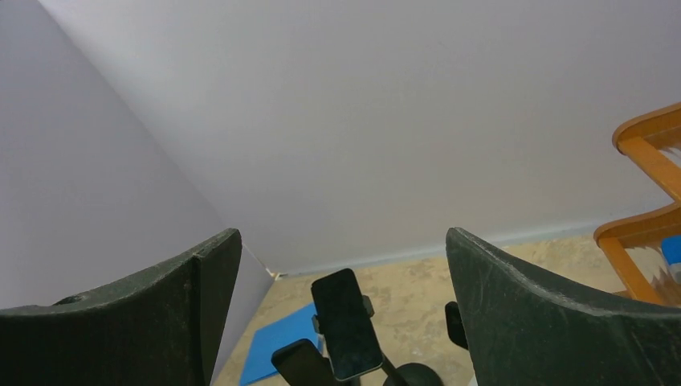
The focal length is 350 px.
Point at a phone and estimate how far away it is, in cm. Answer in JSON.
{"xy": [346, 327], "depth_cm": 48.3}
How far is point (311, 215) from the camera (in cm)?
90.9
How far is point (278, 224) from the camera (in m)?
0.973
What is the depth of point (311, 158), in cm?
79.8
